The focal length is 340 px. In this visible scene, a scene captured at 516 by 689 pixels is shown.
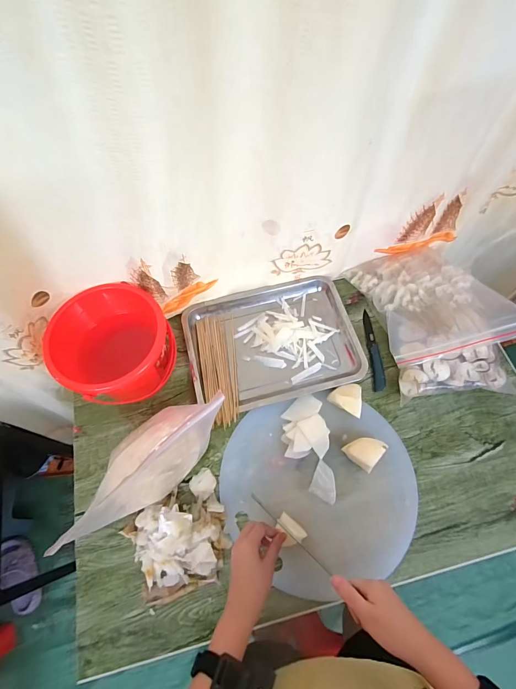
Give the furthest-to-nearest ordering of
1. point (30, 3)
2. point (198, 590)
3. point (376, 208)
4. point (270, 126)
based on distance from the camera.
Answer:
1. point (376, 208)
2. point (198, 590)
3. point (270, 126)
4. point (30, 3)

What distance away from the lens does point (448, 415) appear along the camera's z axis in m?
0.67

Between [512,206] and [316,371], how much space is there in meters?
0.65

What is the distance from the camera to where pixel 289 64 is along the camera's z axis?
36.9 cm

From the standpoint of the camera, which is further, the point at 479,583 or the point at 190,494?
the point at 479,583

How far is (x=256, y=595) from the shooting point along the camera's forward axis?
44.7 centimetres

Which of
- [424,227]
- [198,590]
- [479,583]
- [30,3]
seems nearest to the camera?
[30,3]

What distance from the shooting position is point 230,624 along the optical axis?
42.3cm

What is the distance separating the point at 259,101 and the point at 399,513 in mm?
668

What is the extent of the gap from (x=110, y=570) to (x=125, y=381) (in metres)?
0.32

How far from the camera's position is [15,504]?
3.939ft

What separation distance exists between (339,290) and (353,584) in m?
0.57

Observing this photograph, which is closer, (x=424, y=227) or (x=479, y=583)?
(x=424, y=227)

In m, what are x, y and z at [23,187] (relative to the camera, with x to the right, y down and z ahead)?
(-0.290, -0.193, 0.416)

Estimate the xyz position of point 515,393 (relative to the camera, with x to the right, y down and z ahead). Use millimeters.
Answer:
(501, 96, 656)

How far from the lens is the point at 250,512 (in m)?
0.60

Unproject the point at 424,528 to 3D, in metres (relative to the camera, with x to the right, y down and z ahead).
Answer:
(0.292, 0.322, 0.591)

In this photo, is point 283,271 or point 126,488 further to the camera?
point 283,271

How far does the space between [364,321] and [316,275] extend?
0.498 feet

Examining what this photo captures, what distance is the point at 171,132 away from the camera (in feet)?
1.26

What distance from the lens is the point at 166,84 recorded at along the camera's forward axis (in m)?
0.34

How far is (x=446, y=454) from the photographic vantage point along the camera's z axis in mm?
642

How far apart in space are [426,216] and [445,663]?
2.271ft
